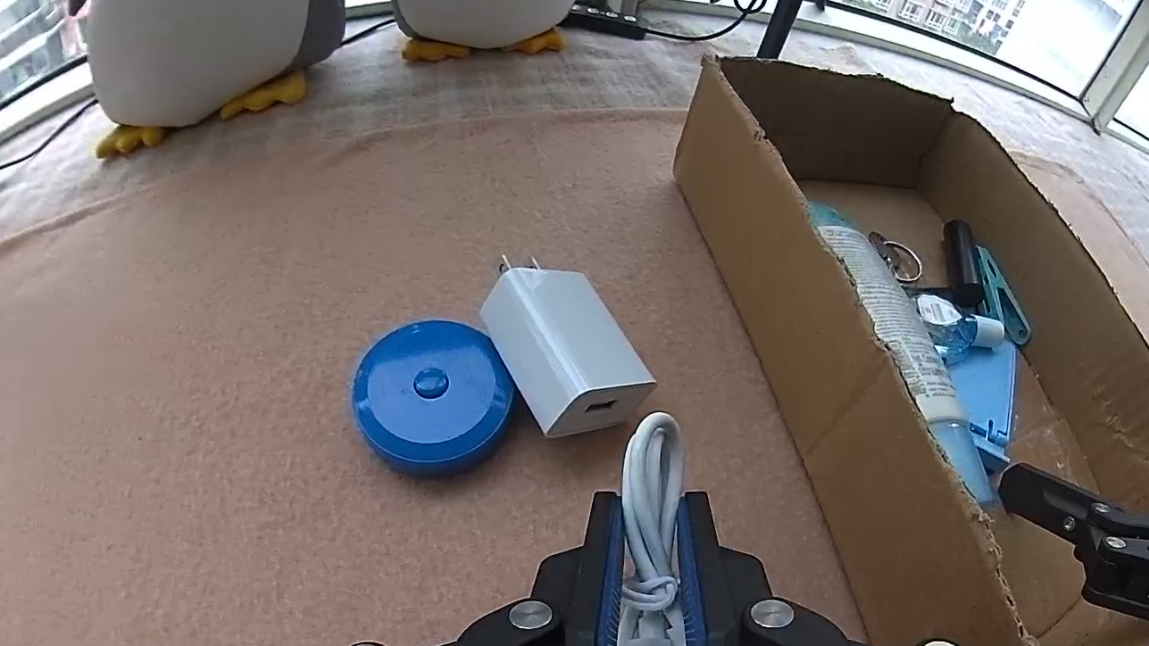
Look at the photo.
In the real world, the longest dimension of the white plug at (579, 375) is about 5.3 centimeters.
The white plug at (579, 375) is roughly 3.4 centimeters across.
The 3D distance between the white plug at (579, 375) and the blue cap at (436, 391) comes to 4.3 centimeters.
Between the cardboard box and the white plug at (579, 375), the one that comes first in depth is the white plug.
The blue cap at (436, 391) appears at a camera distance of 14.7 centimeters.
